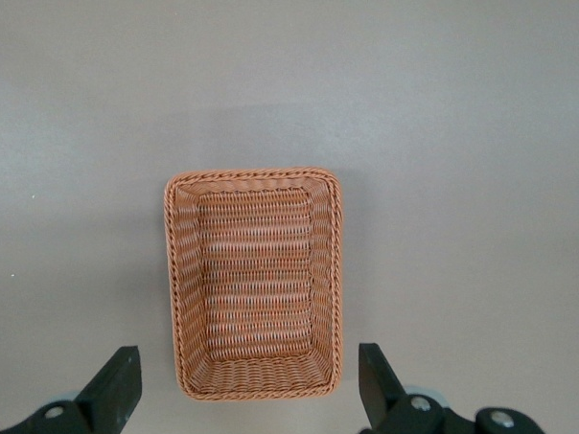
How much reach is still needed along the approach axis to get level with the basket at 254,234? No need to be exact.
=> 16in
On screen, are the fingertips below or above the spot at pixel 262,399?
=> above
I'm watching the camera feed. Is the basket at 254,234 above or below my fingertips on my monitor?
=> above
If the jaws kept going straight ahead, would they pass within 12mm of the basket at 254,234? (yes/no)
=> no
